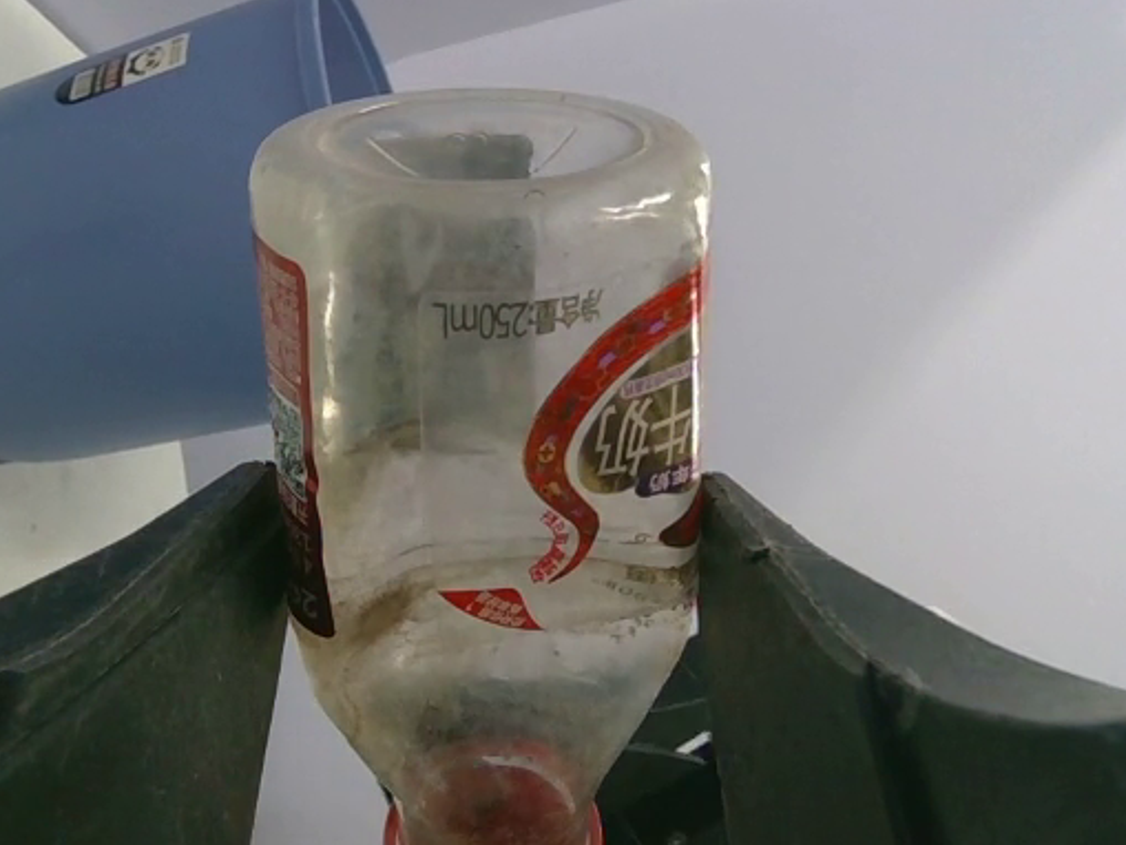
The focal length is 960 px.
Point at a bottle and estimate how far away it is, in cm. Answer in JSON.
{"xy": [483, 217], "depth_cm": 11.0}
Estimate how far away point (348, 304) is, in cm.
11.5
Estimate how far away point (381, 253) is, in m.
0.11
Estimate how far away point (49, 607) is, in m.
0.09
